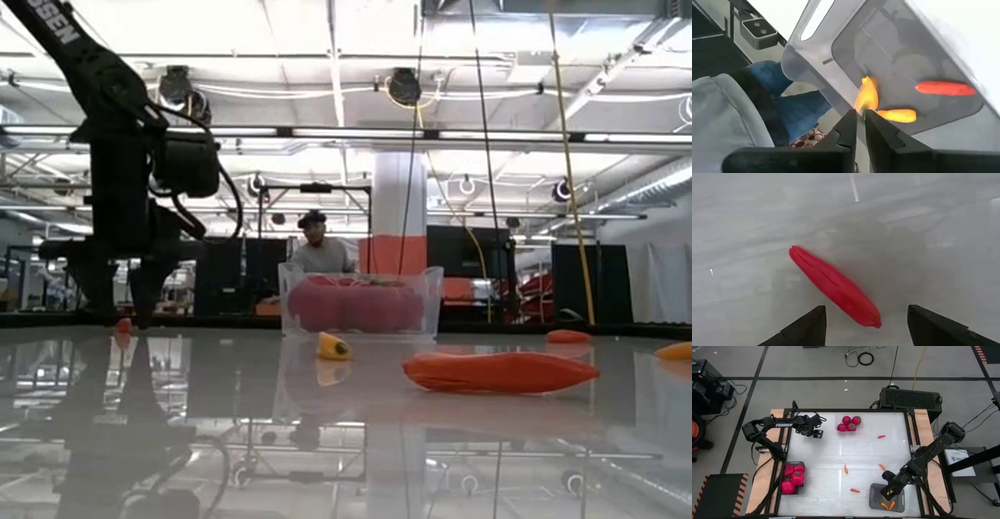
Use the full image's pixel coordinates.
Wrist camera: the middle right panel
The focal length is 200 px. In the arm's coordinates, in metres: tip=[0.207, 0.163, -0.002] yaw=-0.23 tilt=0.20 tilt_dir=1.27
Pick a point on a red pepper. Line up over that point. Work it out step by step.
Red pepper: pixel (832, 286)
Spot straight below the gripper: (865, 316)
Offset right in the picture ≈ -0.017 m
Offset up in the picture ≈ 0.017 m
Picture right, in the arm's axes = (cos(yaw), sin(yaw)) = (cos(-0.23), sin(-0.23)) = (0.974, -0.228)
Picture up, in the arm's axes = (-sin(yaw), cos(yaw)) = (0.228, 0.974)
Move = offset right × picture right + offset up × picture up = -0.017 × (0.974, -0.228) + 0.017 × (0.228, 0.974) = (-0.013, 0.020) m
Target = tip + move = (0.207, 0.163) + (-0.013, 0.020) = (0.194, 0.183) m
Length of the move = √((-0.013)² + 0.020²) = 0.024 m
Lined up before moving (within 0.02 m)? 0.024 ≥ 0.02, so no
